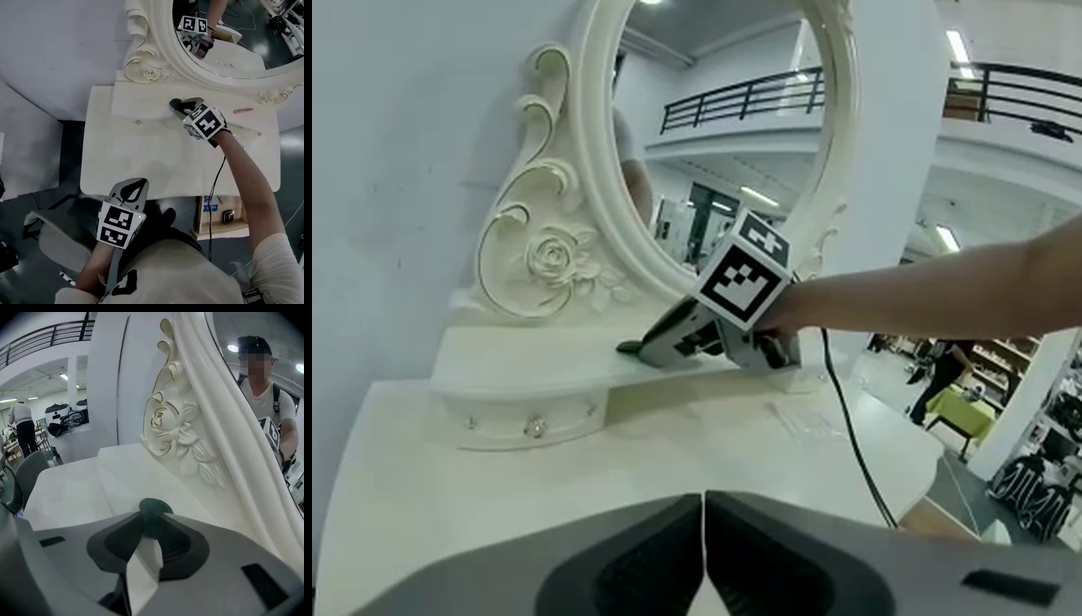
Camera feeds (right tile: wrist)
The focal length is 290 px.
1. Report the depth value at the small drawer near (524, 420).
25.1 cm
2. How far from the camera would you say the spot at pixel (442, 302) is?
31.1 cm
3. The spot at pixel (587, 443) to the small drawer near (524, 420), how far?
8.7 cm
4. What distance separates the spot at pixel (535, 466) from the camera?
25.4 cm
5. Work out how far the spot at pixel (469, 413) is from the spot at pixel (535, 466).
8.6 cm
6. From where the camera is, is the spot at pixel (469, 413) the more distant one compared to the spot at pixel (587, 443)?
nope
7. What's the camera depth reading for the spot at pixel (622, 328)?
41.7 cm
